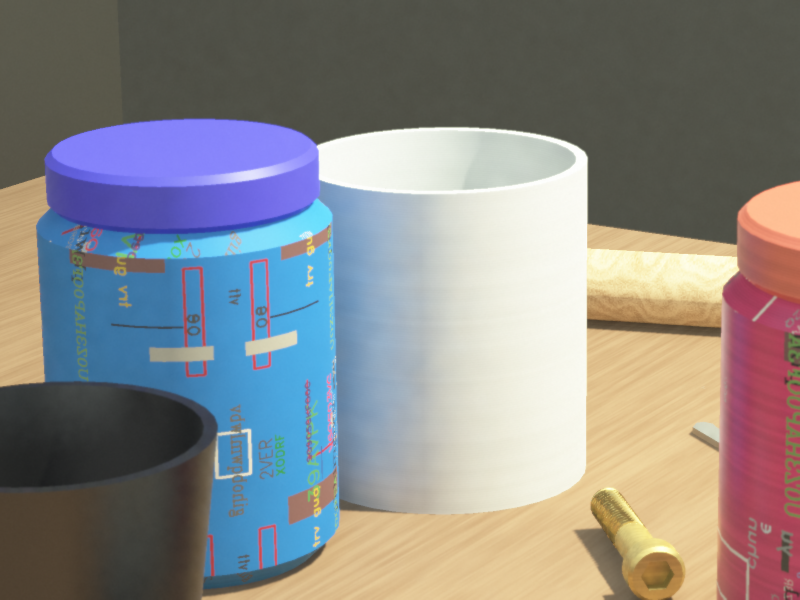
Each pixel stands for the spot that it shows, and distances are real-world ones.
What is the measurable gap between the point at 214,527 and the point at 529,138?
0.173 m

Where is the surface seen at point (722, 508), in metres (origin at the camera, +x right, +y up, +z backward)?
(0.075, -0.049, -0.625)

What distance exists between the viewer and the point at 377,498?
76.6 cm

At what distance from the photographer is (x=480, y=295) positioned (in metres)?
0.745

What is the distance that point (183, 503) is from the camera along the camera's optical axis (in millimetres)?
552

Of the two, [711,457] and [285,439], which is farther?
[711,457]

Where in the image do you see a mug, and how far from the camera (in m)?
(458,317), 0.746 m

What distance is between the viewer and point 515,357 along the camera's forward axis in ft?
2.473

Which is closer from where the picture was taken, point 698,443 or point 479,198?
point 479,198

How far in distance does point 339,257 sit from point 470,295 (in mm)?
39

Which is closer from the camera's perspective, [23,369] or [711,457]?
[711,457]

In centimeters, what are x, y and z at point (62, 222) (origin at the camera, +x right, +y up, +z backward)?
(-8.8, 2.0, -69.9)

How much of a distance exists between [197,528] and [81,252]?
145 mm

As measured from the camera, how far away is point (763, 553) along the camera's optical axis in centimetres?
60.8

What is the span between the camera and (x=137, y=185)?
2.225 ft

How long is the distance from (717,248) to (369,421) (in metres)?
0.311

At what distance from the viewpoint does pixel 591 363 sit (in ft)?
2.943

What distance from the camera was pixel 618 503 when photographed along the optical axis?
2.402 ft
